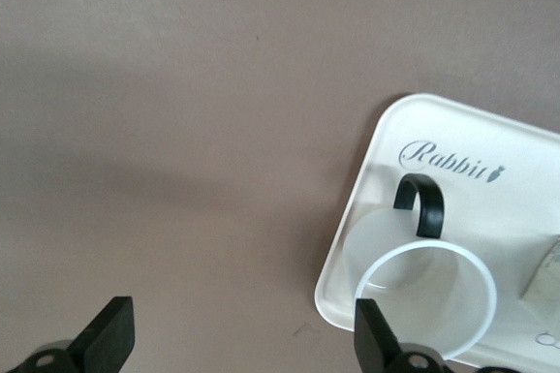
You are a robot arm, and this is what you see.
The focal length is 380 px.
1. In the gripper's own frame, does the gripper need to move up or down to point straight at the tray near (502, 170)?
Up
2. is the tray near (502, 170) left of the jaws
No
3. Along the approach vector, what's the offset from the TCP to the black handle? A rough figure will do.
Around 11 centimeters
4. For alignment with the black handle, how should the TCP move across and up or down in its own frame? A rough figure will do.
Right: 11 centimeters, up: 5 centimeters
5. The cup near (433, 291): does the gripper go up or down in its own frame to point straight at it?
Down
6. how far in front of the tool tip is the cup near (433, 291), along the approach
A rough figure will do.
Around 15 centimeters
